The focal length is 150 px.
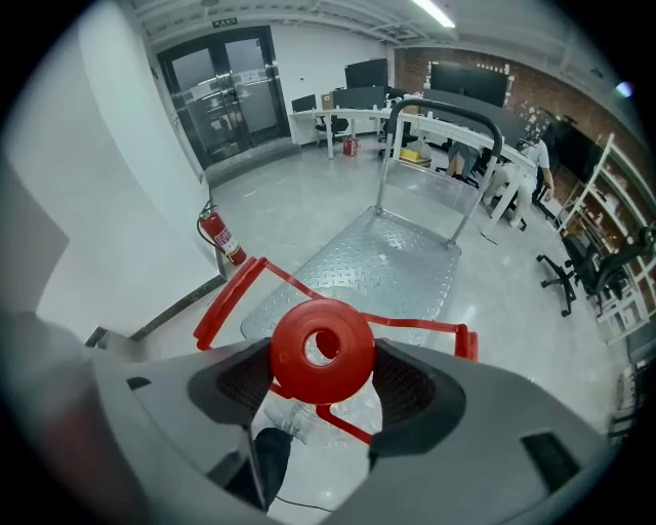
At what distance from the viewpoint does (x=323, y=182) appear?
5.377 ft

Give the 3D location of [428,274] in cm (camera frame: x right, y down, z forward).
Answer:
(48.3, 4.0, 64.8)

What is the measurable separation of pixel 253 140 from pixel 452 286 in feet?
11.297

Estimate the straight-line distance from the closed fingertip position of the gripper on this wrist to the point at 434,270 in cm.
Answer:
76.4

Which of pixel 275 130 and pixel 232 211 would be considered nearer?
pixel 232 211

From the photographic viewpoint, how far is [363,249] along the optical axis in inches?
30.06

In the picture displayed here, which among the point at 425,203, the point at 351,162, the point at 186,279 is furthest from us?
the point at 351,162

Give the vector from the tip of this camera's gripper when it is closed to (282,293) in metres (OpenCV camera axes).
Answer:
(-0.185, 0.071, 0.556)

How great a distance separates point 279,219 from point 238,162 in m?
2.049

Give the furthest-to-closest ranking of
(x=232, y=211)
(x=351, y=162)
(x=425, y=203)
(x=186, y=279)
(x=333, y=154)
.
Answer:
(x=333, y=154) > (x=351, y=162) > (x=232, y=211) > (x=425, y=203) > (x=186, y=279)

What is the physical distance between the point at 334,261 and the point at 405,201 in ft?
3.533

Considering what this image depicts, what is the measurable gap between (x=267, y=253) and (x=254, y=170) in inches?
79.94

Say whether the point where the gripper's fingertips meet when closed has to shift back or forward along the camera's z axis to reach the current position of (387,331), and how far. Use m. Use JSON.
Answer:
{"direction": "forward", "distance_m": 0.422}

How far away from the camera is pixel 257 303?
84.7 centimetres

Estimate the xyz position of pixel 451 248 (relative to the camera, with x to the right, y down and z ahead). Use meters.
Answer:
(0.700, -0.096, 0.722)

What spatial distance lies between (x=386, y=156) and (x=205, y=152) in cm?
294.7

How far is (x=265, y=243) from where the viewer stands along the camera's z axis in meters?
1.124

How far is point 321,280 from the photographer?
684 mm

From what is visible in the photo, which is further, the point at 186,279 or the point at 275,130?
the point at 275,130

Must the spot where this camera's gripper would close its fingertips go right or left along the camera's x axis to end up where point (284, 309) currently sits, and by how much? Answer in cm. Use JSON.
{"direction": "left", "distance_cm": 16.6}

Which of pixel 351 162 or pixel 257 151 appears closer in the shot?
pixel 351 162

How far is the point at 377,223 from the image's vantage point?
0.873 m

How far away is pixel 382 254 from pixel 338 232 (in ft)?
1.523

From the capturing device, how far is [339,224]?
1.169 metres

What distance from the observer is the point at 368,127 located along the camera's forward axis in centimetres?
310.1

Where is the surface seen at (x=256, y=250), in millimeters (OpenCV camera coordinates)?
(-514, -112, 1091)

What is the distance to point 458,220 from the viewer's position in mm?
1110
